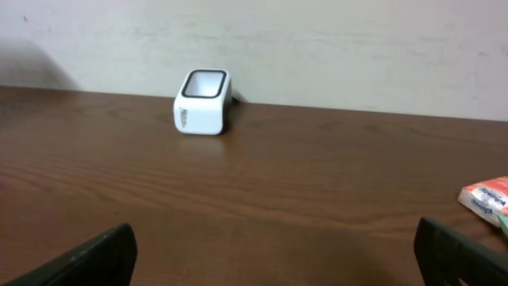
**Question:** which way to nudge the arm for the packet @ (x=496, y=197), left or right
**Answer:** With respect to the fingers, the packet @ (x=496, y=197) is located on the right.

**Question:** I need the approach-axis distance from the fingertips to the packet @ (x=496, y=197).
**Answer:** Counting only the direction the gripper points, the packet @ (x=496, y=197) is ahead of the jaw tips by 210 mm.

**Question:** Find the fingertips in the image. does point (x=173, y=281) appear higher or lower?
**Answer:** Point (x=173, y=281) is lower in the image.

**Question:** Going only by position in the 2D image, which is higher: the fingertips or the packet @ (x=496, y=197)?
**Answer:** In the 2D image, the packet @ (x=496, y=197) appears higher than the fingertips.

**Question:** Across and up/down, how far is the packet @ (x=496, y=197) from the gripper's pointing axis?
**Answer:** In the gripper's own frame, pointing the fingers straight at the packet @ (x=496, y=197) calls for a shift of 276 mm to the right and 127 mm down.

